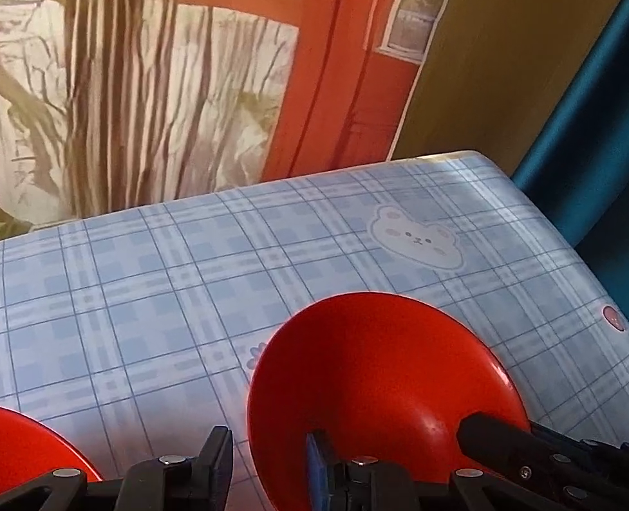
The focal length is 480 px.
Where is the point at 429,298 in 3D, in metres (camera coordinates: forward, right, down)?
(0.265, 0.064, 0.023)

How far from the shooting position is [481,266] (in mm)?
299

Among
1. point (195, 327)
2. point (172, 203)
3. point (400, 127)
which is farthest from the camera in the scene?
point (400, 127)

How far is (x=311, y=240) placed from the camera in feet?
0.892

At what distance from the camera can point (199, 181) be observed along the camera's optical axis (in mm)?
336

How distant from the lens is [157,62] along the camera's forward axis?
257 millimetres

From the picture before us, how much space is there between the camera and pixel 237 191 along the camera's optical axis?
29.3 cm

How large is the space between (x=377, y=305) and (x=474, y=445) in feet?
0.226

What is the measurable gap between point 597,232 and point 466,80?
184 mm

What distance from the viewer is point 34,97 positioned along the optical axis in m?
0.234

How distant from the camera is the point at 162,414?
0.586 feet

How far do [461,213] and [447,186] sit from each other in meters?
0.030

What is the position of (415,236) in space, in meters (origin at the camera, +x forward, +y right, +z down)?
(0.301, 0.063, -0.013)

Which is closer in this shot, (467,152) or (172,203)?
(172,203)

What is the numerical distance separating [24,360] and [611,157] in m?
0.549

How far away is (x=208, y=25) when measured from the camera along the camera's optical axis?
0.249 metres

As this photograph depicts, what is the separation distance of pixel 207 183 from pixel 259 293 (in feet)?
0.438

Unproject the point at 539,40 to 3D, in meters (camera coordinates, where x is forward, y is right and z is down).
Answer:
(0.364, 0.200, -0.193)

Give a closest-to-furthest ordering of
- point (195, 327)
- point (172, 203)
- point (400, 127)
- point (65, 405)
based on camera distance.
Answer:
point (65, 405) → point (195, 327) → point (172, 203) → point (400, 127)

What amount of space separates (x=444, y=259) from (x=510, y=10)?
210mm

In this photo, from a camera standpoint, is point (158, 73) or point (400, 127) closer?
point (158, 73)

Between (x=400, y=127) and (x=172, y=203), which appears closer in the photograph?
(x=172, y=203)

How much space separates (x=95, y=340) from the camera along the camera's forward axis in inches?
7.58
